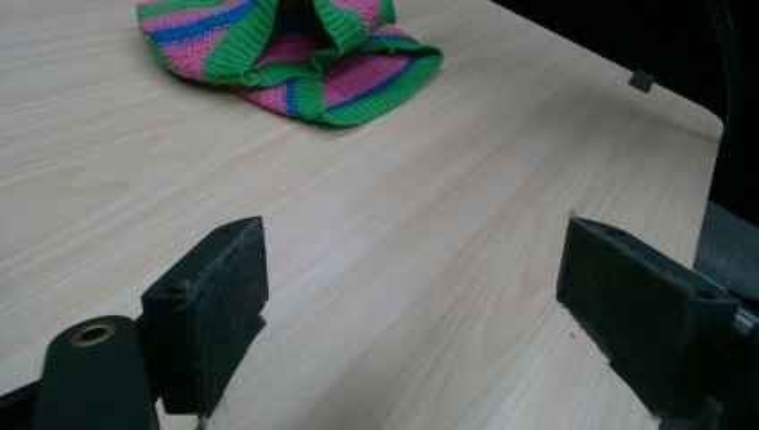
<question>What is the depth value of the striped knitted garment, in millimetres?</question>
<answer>around 260 millimeters</answer>
